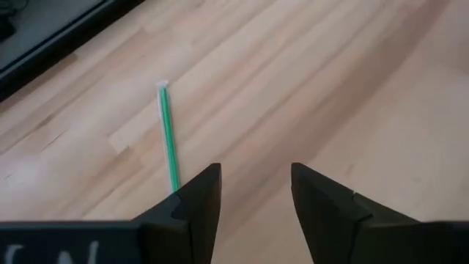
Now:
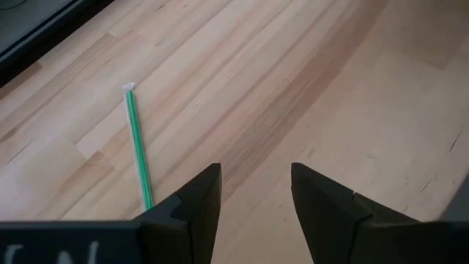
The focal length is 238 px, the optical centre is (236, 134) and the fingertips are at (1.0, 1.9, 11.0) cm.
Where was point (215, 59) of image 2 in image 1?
[254, 61]
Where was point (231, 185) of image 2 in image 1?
[268, 190]
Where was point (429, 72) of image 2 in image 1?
out of view
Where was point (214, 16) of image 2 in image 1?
[254, 16]
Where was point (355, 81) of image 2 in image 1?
[401, 93]
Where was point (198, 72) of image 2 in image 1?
[236, 73]
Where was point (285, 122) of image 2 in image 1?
[325, 132]
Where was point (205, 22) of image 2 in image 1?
[245, 22]
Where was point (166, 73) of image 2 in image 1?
[202, 73]
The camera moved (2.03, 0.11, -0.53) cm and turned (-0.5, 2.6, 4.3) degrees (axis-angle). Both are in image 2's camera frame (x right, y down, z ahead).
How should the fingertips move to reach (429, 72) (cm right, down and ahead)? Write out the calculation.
Match in image 1: out of view, so can't triangulate
Depth by eye: about 19.6 cm
Right of the camera: about 16.2 cm
Down from the camera: about -5.1 cm
From the fingertips = (right, down, depth) - fingertips = (16.2, -5.1, 19.6) - (1.0, 1.9, 11.0) = (15.2, -7.0, 8.6) cm
Is that point where the fingertips would close? no
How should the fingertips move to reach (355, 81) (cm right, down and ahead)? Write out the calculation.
Match in image 1: (401, 93)
Lens distortion: small
With the camera's turn undone = (401, 93) rotated by (0.5, -2.6, -4.3) degrees = (382, 81)
Parallax in x = 382 - 355 = 27 px
Pixels from centre = 382 - 236 = 146 px
Depth = (focal length * move right - pixels from centre * move ahead) / parallax = (238 * 2.03 - 146 * (-0.53)) / 27 = (483.14 - (-77.38)) / 27 = 560.52 / 27 = 20.8 cm
Right of the camera = (x - centre x) * depth / focal length = (355 - 236) * 20.8 / 238 = 10.4 cm
Down from the camera = (y - centre y) * depth / focal length = (81 - 134) * 20.8 / 238 = -4.6 cm
From the fingertips = (right, down, depth) - fingertips = (10.4, -4.6, 20.8) - (1.0, 1.9, 11.0) = (9.4, -6.5, 9.8) cm
Is that point where the fingertips would close? no
